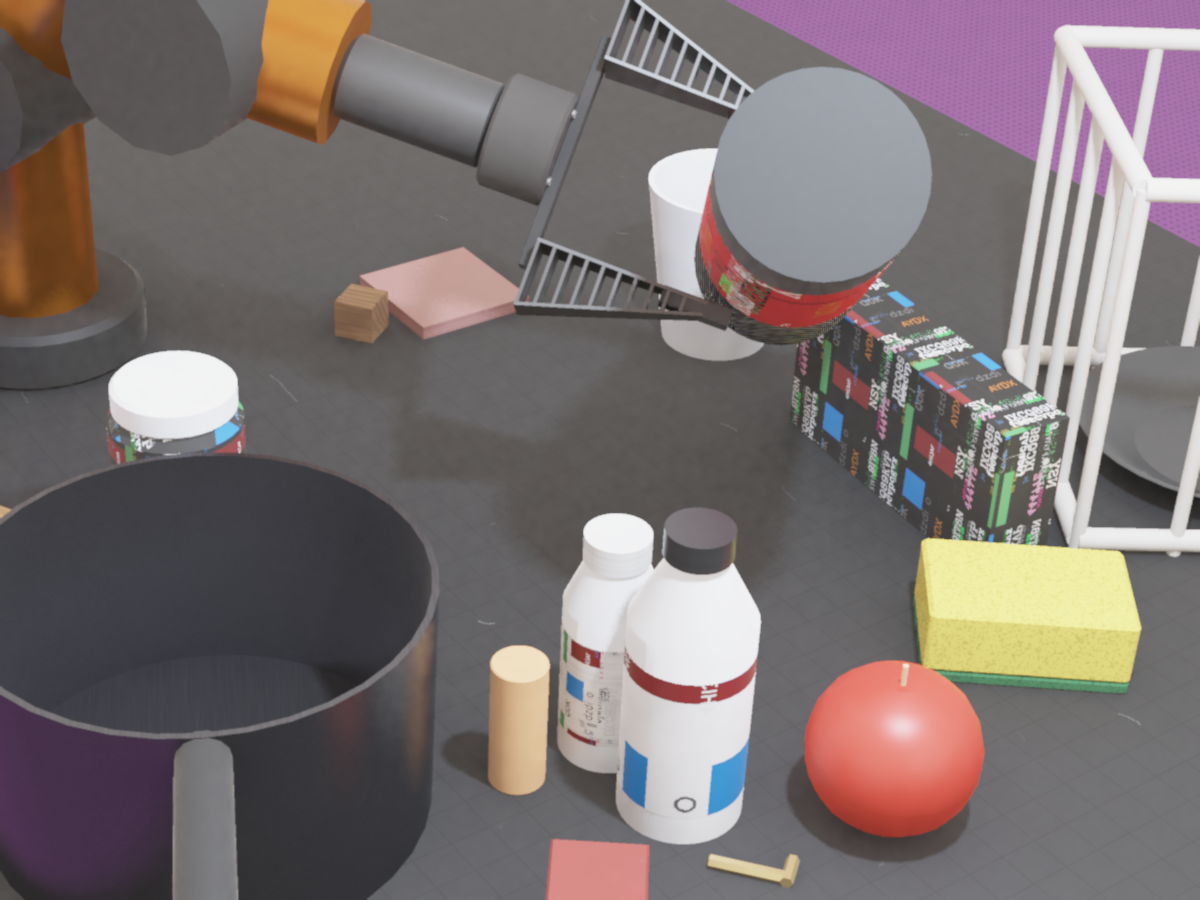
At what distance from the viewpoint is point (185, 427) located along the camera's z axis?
1011 millimetres

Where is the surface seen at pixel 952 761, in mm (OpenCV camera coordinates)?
(149, 132, 937)

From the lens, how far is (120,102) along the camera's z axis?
1.040 metres

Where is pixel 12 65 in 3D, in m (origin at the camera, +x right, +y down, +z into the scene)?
(-0.305, -0.199, 1.150)

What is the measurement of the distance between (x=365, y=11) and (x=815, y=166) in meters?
0.270

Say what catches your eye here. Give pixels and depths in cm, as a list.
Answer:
- tile (444, 292): 135.9 cm

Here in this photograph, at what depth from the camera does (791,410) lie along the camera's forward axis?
1.260 metres

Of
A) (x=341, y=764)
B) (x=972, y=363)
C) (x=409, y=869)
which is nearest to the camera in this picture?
(x=341, y=764)

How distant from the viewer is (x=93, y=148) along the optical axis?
152.9 centimetres

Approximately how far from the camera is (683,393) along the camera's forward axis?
1.286 metres

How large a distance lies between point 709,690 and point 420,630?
0.123 metres

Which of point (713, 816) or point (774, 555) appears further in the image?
point (774, 555)

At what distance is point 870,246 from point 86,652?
40.8cm

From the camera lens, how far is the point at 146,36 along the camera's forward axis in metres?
1.014

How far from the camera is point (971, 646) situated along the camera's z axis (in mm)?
1056

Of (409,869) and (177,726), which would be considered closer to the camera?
(409,869)

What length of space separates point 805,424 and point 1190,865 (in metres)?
0.372

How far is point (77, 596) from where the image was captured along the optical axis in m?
1.005
